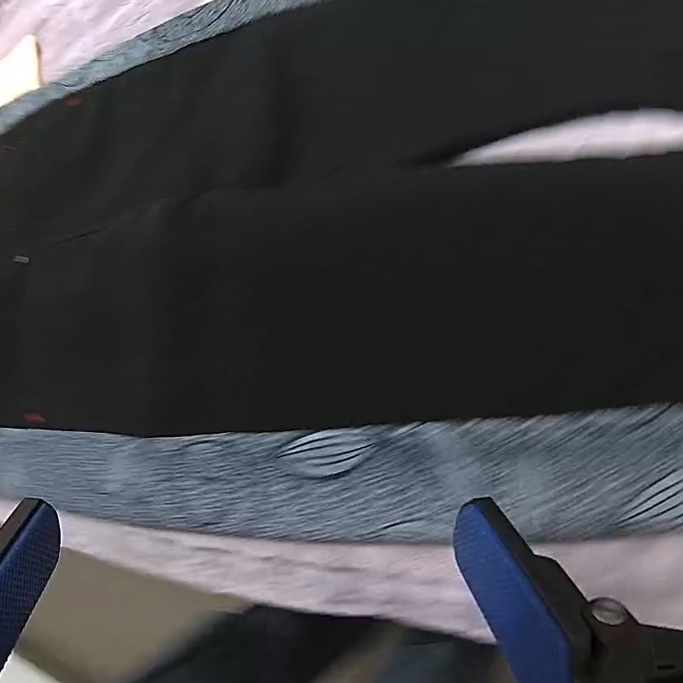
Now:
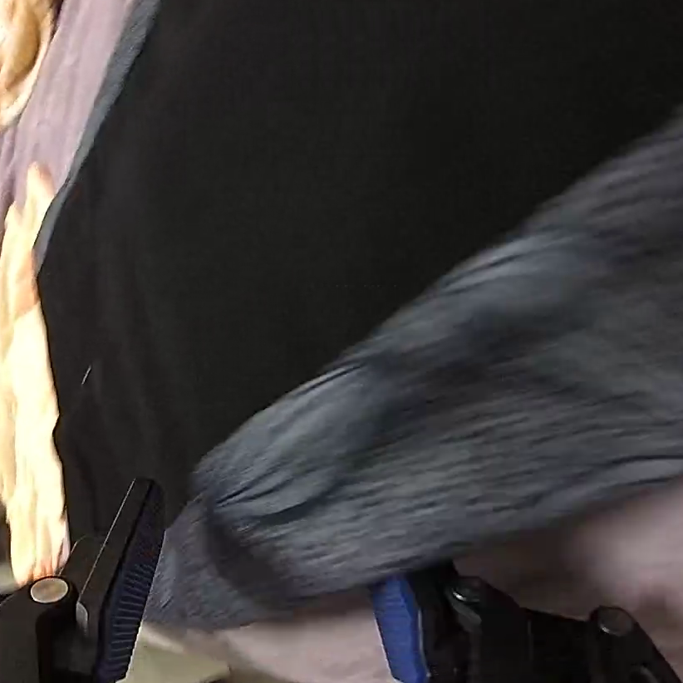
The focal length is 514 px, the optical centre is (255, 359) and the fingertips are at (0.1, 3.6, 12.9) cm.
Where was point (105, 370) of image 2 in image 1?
[43, 262]
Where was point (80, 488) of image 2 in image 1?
out of view
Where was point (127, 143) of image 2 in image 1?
[168, 98]
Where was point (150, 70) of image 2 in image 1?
[210, 62]
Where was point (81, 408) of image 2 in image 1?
out of view
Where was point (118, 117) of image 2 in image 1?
[164, 72]
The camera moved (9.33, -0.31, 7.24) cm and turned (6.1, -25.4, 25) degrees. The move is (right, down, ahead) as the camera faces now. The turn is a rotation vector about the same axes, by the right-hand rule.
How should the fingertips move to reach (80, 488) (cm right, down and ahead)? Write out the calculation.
Same point in image 1: out of view, so can't triangulate
Depth by eye ≈ 35.3 cm
Right of the camera ≈ -12.9 cm
Down from the camera ≈ 9.4 cm
From the fingertips = (right, down, depth) - fingertips = (-12.9, 9.4, 35.3) - (0.1, 3.6, 12.9) = (-13.0, 5.8, 22.4) cm
Between the fingers? no
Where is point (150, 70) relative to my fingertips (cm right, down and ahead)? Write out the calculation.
Same point in image 1: (210, 62)
Lens distortion: large, but it has little effect on this depth
Corrected for the turn = (210, 62) rotated by (-6.1, 25.4, -25) degrees = (325, 124)
Parallax in x = 325 - 150 = 175 px
Pixels from centre = 325 - 255 = 70 px
Depth = (focal length * move right - pixels from centre * move ahead) / parallax = (514 * 9.33 - 70 * 7.24) / 175 = (4795.62 - 506.8) / 175 = 4288.82 / 175 = 24.5 cm
Right of the camera ≈ -5.8 cm
Down from the camera ≈ -15.8 cm
From the fingertips = (right, down, depth) - fingertips = (-5.8, -15.8, 24.5) - (0.1, 3.6, 12.9) = (-5.9, -19.4, 11.6) cm
Between the fingers? no
